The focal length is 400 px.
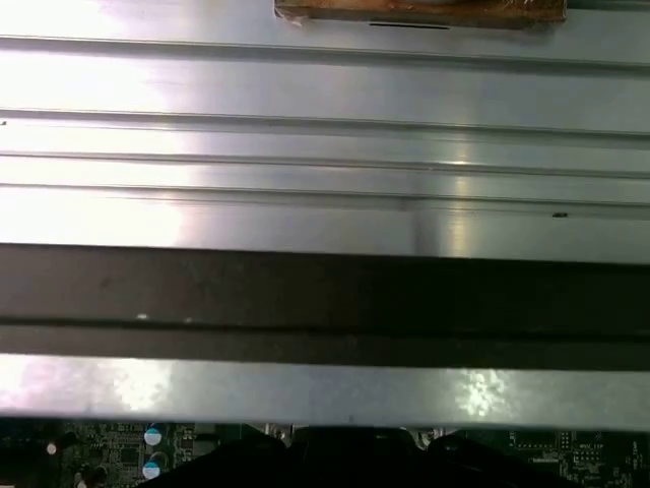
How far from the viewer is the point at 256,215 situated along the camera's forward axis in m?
0.229

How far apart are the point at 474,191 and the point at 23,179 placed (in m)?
0.250

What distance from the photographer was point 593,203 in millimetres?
236

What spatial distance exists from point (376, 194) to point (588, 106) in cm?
13.1

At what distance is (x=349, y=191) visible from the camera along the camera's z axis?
229 millimetres

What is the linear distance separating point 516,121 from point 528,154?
20 millimetres

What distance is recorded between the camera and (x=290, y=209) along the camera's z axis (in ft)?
0.756

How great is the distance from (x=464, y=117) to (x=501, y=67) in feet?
0.116

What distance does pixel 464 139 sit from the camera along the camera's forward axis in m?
0.227

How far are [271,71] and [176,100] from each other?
0.055 metres

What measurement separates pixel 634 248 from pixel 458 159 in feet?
0.395

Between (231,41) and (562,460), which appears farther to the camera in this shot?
(231,41)

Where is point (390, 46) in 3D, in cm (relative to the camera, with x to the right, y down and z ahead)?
(3.7, -11.2, 22.2)

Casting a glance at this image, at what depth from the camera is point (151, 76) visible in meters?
0.219

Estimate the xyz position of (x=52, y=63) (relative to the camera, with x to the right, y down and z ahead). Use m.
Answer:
(-0.147, -0.101, 0.217)

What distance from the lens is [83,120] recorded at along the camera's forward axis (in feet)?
0.717

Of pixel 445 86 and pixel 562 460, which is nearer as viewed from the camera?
pixel 562 460

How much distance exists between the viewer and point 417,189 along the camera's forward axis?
231 millimetres

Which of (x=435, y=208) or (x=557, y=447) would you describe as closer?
(x=557, y=447)

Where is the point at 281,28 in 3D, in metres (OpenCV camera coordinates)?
(-0.023, -0.121, 0.220)

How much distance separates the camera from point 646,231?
238 mm
